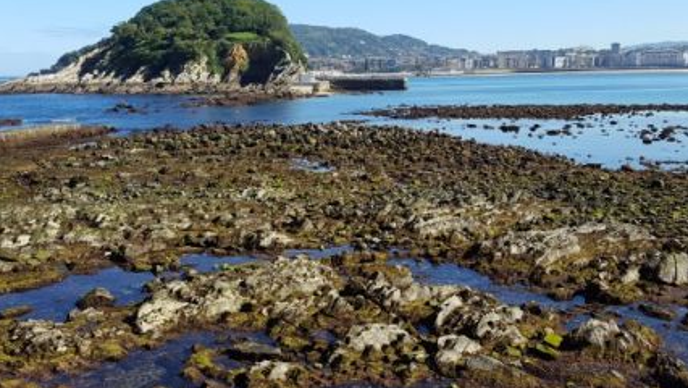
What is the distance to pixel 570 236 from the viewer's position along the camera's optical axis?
25359 mm

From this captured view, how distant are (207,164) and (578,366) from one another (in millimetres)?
34507

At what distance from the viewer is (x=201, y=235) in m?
27.0

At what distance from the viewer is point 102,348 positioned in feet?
54.4

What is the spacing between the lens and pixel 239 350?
650 inches

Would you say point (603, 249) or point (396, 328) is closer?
point (396, 328)

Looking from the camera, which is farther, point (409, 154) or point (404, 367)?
point (409, 154)

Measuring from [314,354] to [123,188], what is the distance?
78.3ft

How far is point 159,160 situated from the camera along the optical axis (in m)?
48.1

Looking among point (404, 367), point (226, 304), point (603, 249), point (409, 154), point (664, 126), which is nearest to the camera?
point (404, 367)

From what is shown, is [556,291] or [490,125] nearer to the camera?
[556,291]

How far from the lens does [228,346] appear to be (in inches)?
669

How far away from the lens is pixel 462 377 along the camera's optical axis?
1530 centimetres

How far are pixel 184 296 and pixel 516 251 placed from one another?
39.0ft

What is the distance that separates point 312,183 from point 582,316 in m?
22.4

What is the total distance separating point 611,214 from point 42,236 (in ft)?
79.0

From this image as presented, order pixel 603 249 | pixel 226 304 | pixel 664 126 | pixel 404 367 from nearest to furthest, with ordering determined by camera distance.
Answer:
pixel 404 367, pixel 226 304, pixel 603 249, pixel 664 126

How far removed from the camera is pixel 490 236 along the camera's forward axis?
2676cm

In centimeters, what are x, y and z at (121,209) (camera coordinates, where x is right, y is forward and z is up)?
(-1030, 3091, -70)

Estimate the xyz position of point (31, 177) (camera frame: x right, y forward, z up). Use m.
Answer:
(-19.04, 40.44, 1.04)

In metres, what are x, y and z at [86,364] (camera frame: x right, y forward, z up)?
(-6.10, 15.93, -4.02)

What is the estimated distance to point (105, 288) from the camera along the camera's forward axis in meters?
21.1

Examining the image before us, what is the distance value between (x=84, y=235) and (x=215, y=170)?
57.2 feet
